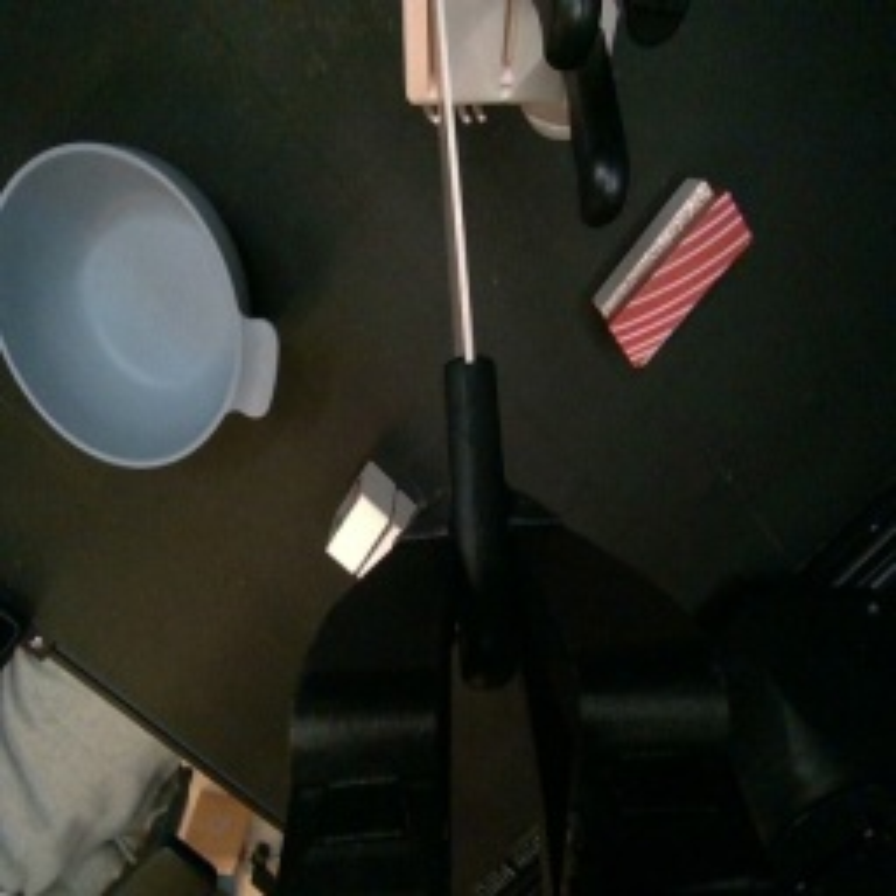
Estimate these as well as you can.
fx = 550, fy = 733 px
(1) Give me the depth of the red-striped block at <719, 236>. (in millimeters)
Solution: roughly 281 mm
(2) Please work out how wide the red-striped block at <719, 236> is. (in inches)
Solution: roughly 1.0 in
